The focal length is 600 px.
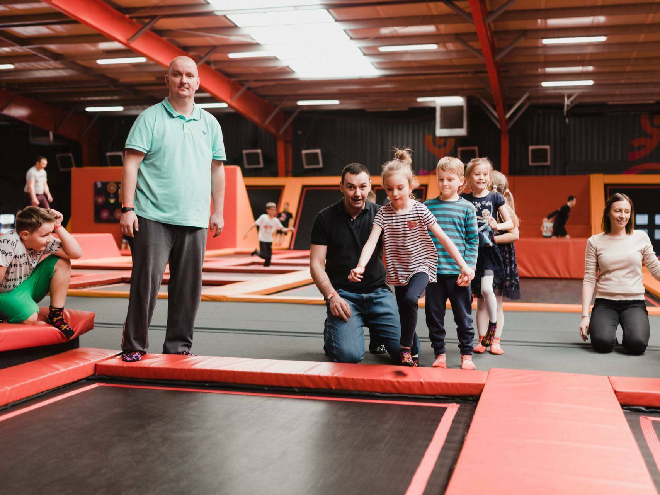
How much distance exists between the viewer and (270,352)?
3.01 m

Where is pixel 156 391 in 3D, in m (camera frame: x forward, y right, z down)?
(2.20, -0.64, 0.53)

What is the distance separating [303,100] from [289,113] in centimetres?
158

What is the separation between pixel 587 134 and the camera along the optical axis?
1361 centimetres

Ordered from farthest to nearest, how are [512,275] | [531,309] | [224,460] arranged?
[531,309] > [512,275] > [224,460]

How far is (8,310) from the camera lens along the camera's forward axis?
2.58m

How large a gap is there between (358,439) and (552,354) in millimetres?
1647

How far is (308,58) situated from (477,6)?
4042 millimetres

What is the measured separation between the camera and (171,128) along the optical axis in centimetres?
251

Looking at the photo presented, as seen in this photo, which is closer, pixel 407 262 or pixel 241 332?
pixel 407 262

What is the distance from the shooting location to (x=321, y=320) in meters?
4.07

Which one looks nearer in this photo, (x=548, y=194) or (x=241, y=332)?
(x=241, y=332)

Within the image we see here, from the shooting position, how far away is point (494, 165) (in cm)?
1403

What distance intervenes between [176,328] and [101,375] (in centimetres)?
39

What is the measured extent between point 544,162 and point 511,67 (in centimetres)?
345

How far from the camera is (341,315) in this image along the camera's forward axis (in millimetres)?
2549

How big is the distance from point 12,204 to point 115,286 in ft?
40.4

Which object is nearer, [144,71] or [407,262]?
[407,262]

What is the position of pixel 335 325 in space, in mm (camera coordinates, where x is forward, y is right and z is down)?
(2693, 24, 350)

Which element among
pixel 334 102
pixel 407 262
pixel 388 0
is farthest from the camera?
pixel 334 102

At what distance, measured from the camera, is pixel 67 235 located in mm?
2629

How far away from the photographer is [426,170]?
1442 centimetres

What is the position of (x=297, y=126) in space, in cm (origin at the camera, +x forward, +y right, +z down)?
(1538, -84, -312)
